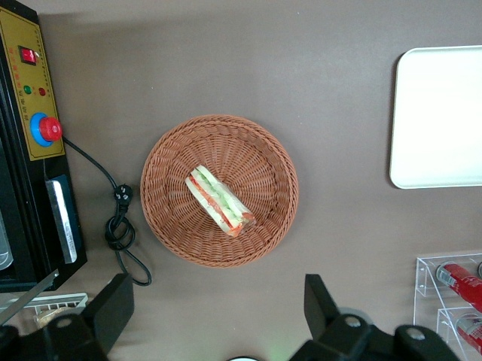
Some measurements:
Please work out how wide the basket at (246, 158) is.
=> 29.1 centimeters
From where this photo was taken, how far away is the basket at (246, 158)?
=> 56.9 centimeters
